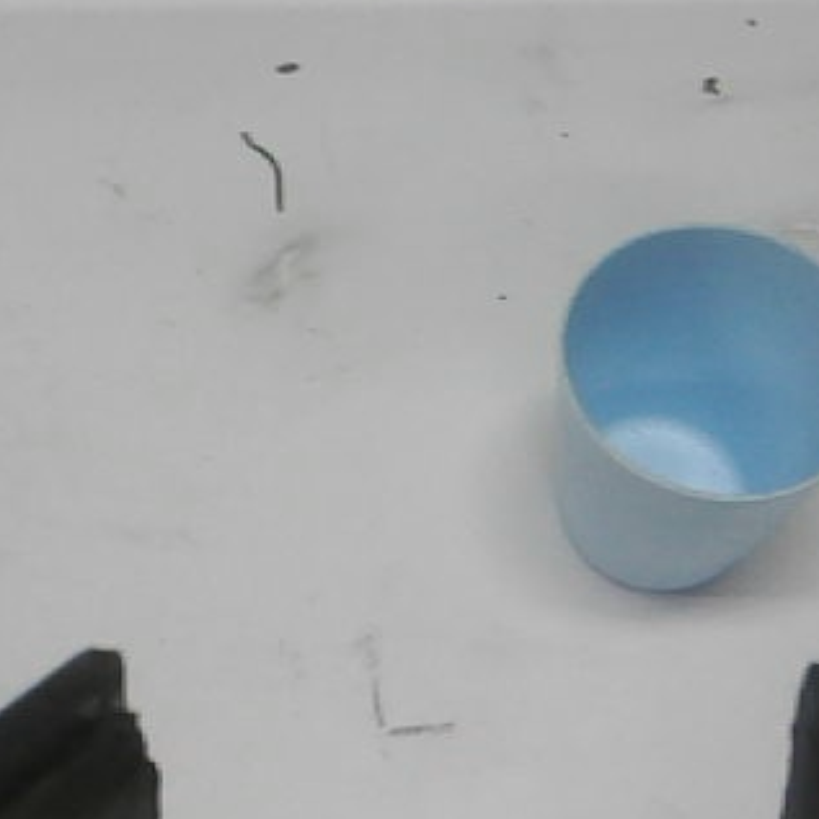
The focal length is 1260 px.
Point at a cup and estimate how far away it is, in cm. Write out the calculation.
Position in the image: (719, 357)
Edges: (709, 580), (726, 232)
Apparent size = sqrt((726 - 709)^2 + (580 - 232)^2) = 348 px
Actual size ≈ 9.2 cm
Depth = focal length * actual size / apparent size = 1260 * 9.2 / 348 = 33.3 cm
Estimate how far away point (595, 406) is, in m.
0.37
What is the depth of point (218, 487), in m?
0.36
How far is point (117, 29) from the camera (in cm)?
43.8
